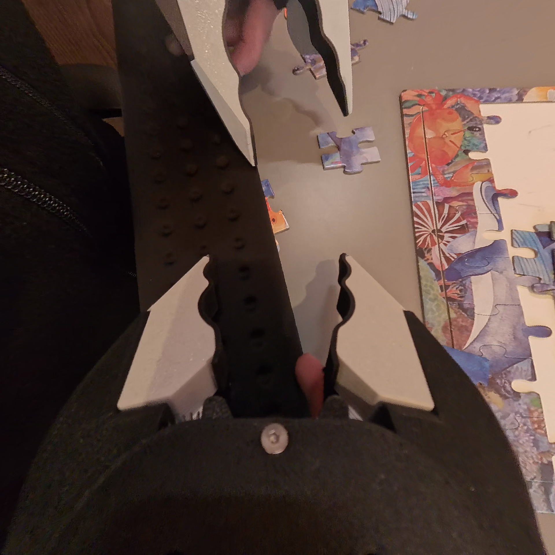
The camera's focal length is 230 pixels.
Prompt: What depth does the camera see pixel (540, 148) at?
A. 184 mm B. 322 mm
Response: A. 184 mm

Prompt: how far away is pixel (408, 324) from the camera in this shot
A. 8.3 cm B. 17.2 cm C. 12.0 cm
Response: A. 8.3 cm

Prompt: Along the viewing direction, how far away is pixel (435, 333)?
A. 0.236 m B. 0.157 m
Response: B. 0.157 m

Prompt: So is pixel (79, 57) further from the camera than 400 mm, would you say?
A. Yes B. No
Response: A. Yes

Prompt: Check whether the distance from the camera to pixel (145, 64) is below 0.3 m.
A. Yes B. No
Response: A. Yes

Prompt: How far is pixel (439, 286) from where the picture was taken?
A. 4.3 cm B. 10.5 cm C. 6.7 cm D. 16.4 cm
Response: D. 16.4 cm

